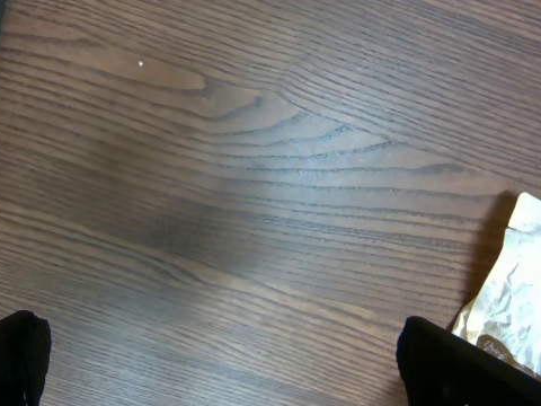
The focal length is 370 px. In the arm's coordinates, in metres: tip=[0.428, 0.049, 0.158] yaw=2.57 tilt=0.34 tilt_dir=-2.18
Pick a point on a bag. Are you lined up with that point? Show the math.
Bag: pixel (528, 281)
Where the gripper would land: (215, 224)
Error right in the image ≈ 0.210 m
Error up in the image ≈ -0.035 m
Image right, in the arm's axes = (cos(yaw), sin(yaw)) = (cos(2.57), sin(2.57)) = (-0.841, 0.541)
Image up, in the arm's axes = (-sin(yaw), cos(yaw)) = (-0.541, -0.841)
Move = error right × image right + error up × image up = 0.210 × (-0.841, 0.541) + (-0.035) × (-0.541, -0.841) = (-0.158, 0.143) m
Goal = tip + move = (0.428, 0.049) + (-0.158, 0.143) = (0.270, 0.192) m
Distance to move = √((-0.158)² + 0.143²) = 0.213 m
Lined up (within 0.02 m)? 0.213 ≥ 0.02, so no
